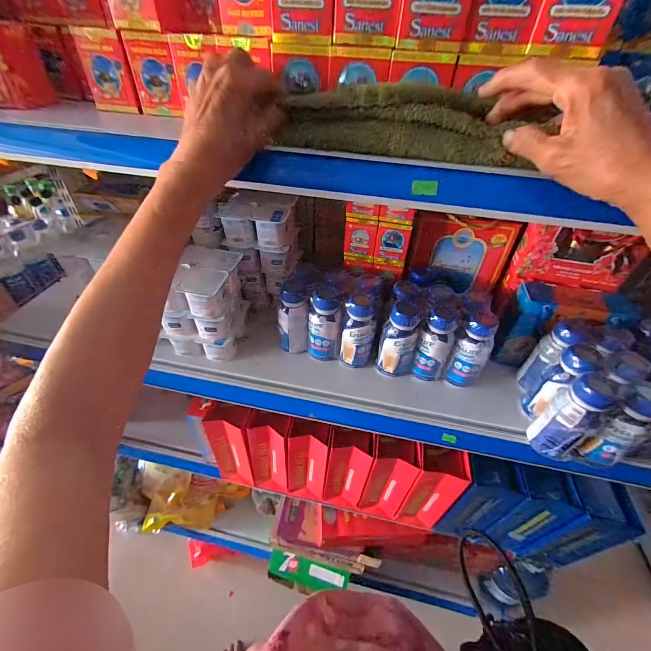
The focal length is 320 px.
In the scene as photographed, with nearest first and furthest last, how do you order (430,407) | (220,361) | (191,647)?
(220,361), (430,407), (191,647)

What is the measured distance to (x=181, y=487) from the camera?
3.379 ft

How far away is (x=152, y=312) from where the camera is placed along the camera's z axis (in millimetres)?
247

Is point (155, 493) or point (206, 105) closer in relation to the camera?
point (206, 105)

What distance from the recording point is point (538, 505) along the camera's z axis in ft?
1.92

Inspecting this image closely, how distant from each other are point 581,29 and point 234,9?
11.94 inches

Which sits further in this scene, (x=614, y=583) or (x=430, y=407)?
(x=614, y=583)

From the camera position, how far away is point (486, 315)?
0.48 metres

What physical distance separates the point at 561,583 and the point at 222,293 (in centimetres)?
150.4

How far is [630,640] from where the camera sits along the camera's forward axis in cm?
102.0

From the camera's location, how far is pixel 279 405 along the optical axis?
536 millimetres

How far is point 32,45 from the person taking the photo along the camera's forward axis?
371mm

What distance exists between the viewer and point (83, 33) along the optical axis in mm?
337

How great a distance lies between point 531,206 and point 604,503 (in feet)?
1.88

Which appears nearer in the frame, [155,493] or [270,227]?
[270,227]

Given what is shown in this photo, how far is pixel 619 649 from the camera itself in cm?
102.6

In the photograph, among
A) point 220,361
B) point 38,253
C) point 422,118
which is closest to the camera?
point 422,118

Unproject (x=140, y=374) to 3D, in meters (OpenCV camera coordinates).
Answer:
(-0.142, 0.038, 0.243)

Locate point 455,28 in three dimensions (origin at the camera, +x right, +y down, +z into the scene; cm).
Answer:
(10.9, -24.9, 26.5)

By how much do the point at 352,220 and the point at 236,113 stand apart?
306 mm

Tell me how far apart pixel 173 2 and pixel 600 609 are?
182.4 cm

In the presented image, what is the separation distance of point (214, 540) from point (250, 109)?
52.80 inches

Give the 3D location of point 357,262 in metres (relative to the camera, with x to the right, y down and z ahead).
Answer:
(0.060, -0.117, 0.584)
